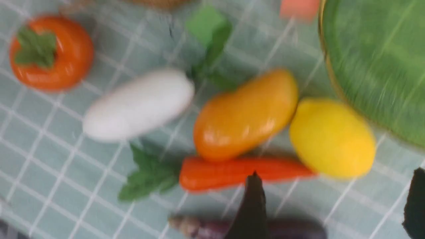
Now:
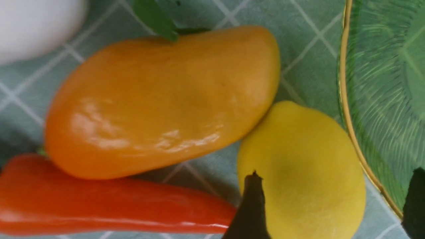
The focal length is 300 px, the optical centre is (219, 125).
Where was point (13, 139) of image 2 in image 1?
[176, 156]
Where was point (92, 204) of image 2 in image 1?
[219, 176]
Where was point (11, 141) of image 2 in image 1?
[175, 157]
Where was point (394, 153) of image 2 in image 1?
[408, 110]
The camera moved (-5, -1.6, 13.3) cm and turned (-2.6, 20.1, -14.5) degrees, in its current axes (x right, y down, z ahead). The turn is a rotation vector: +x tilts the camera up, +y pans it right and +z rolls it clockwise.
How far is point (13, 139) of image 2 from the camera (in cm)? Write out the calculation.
In image 1: (176, 156)
Lens distortion: small
Corrected for the turn = (176, 156) rotated by (2.6, -20.1, 14.5) degrees = (53, 118)
Shift in x = 53 − 13 = 40 px
Pixels from centre = 53 − 219 = -166 px
Depth = (focal length × move right − pixels from centre × move ahead) / shift = (300 × (-5) − (-166) × 13.3) / 40 = (-1500 − (-2207.8)) / 40 = 707.8 / 40 = 17.7 cm
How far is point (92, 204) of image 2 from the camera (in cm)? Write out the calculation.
In image 1: (219, 176)
Lens distortion: small
Corrected for the turn = (219, 176) rotated by (2.6, -20.1, 14.5) degrees = (98, 150)
Shift in y = 150 − 204 = -54 px
Pixels from centre = 150 − 125 = 25 px
Depth = (focal length × move down − pixels from centre × move ahead) / shift = (300 × (-1.6) − 25 × 13.3) / (-54) = (-480 − 332.5) / (-54) = -812.5 / (-54) = 15.0 cm
